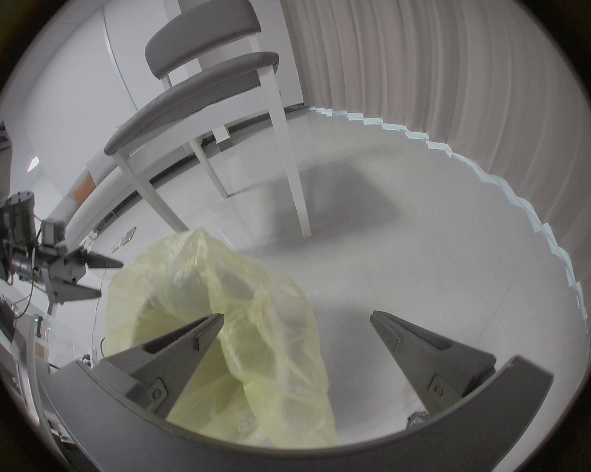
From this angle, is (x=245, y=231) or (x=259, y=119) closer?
(x=245, y=231)

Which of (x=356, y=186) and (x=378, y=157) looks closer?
(x=356, y=186)

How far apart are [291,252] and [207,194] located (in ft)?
2.222

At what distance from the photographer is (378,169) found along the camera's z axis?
2.086 ft

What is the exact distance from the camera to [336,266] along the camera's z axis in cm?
40.4

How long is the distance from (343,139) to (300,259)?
0.886 metres

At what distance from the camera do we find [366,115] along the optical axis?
110.7 cm

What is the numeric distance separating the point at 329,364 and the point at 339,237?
32.9 centimetres

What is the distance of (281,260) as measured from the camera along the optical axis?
1.487ft

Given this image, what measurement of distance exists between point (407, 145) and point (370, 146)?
0.779 feet

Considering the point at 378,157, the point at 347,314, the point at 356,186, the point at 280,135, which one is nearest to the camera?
the point at 280,135

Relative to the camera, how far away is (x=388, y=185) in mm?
558

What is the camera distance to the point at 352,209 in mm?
517

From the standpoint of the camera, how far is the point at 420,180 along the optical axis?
21.32 inches

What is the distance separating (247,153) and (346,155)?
0.734 metres

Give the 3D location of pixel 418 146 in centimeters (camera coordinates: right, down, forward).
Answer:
(74.6, -54.5, 73.5)

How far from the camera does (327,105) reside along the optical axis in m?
1.440

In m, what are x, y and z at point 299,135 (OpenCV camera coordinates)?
(0.029, -0.776, 1.110)

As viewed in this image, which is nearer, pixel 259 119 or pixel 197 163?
pixel 197 163

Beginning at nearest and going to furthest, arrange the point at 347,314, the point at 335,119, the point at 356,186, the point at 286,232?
the point at 347,314 < the point at 286,232 < the point at 356,186 < the point at 335,119

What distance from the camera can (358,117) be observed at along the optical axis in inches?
47.73

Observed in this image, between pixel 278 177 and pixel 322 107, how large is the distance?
1535mm

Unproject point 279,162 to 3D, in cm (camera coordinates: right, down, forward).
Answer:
(-9.1, -41.9, 85.7)
